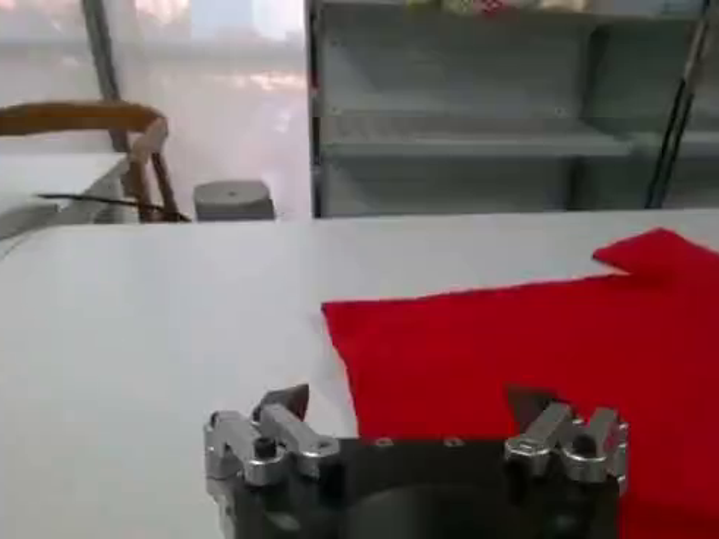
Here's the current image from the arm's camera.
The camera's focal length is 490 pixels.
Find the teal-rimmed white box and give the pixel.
no teal-rimmed white box in this image
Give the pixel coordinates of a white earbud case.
not visible
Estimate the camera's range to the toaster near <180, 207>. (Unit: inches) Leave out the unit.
not in this picture
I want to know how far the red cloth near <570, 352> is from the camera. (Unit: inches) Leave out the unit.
15.1
